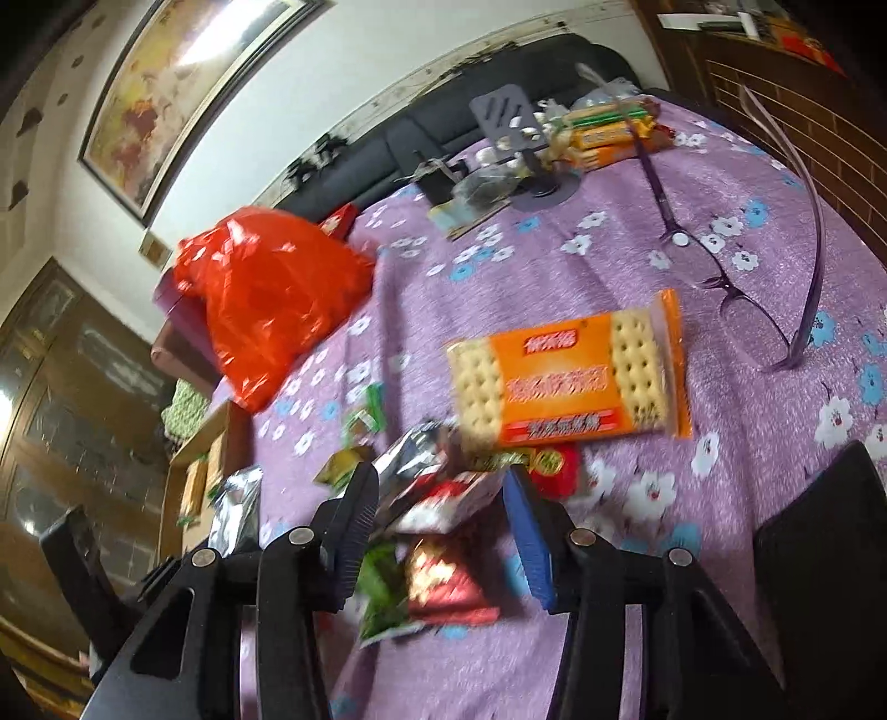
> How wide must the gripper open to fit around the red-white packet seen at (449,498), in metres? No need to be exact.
Close to 0.02 metres.
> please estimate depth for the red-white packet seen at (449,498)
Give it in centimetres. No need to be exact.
About 14 centimetres.
